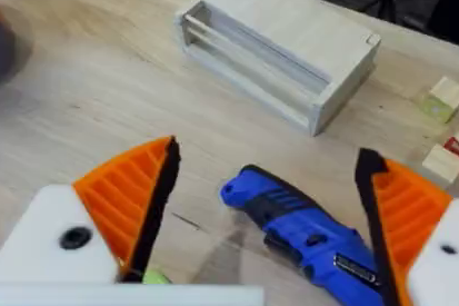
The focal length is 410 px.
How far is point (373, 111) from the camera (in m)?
0.426
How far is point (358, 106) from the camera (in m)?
0.428
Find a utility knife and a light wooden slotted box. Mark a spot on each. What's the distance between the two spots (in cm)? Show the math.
Utility knife: pixel (303, 237), depth: about 32.0 cm
Light wooden slotted box: pixel (276, 42), depth: about 40.0 cm
Difference across the image: about 17.1 cm
Depth difference = 40.0 - 32.0 = 8.0 cm
Total distance = sqrt(difference across the image^2 + depth difference^2) = sqrt(17.1^2 + 8.0^2) = 18.9 cm
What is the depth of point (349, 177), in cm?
38.8
